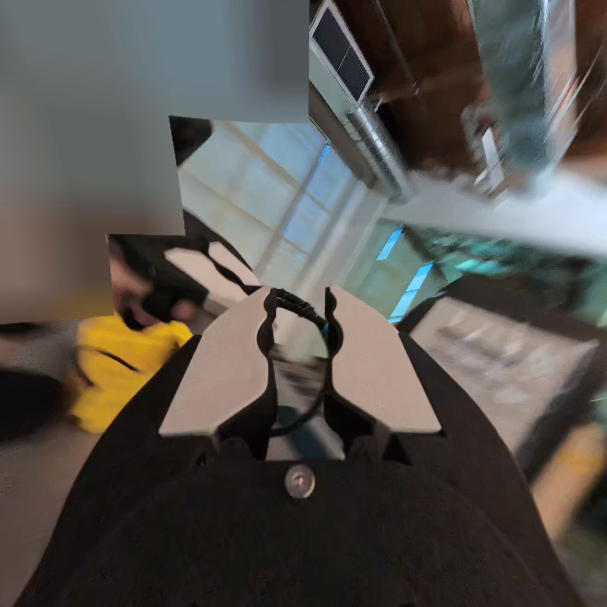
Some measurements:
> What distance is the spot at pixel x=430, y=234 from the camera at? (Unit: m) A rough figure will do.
3.95 m
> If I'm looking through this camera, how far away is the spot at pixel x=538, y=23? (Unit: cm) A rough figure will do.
128 cm
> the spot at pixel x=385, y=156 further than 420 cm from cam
no
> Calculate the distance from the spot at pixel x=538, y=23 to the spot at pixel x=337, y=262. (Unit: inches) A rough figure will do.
106 in
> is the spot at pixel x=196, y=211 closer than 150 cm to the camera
no
